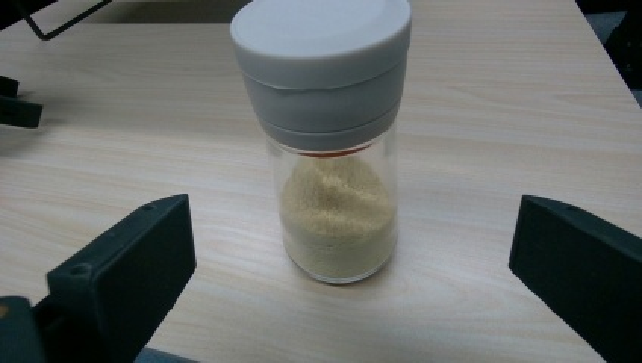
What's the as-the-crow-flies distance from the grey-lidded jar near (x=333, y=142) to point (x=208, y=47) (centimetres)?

Roughly 35.0 cm

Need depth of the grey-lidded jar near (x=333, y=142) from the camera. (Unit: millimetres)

Roughly 109 mm

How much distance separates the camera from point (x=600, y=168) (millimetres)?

Roughly 216 mm

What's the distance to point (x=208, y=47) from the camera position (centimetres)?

Roughly 39.4 cm

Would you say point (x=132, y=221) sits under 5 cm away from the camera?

No

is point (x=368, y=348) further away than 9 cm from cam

Yes

